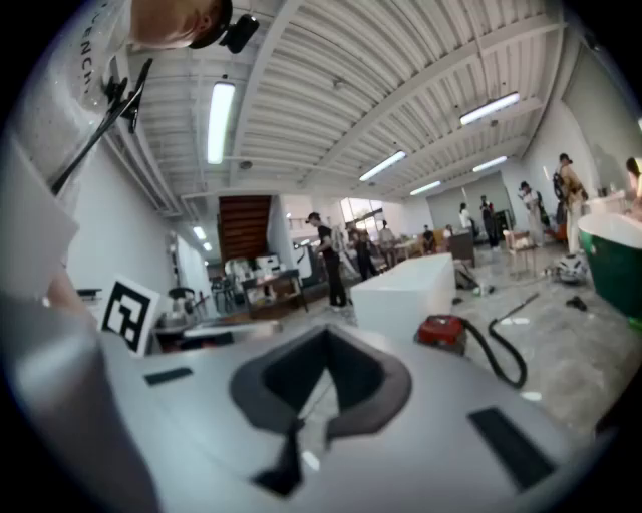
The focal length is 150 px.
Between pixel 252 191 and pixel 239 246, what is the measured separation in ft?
6.806

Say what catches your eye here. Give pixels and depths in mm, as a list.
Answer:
- vacuum cleaner [443,330]: 614 mm

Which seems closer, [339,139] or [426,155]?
[339,139]

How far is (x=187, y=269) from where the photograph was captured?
13.239 feet

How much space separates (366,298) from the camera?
1.366 meters

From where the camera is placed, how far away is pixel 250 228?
4224mm

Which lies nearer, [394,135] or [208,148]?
[208,148]

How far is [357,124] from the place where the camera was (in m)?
2.013

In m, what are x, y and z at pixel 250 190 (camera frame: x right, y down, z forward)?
(-1.618, -1.333, 2.937)

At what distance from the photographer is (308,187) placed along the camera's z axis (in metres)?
3.785

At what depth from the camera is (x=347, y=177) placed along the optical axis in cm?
401.2

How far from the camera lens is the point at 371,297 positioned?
1320 mm

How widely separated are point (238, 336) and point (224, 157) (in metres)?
2.654

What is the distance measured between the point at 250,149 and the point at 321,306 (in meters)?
3.204

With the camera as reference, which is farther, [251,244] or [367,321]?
[251,244]

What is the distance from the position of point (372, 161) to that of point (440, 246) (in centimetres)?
441.6

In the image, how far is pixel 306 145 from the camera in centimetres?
243.8

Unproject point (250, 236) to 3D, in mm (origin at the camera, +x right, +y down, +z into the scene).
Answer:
(-2328, -481, 4399)
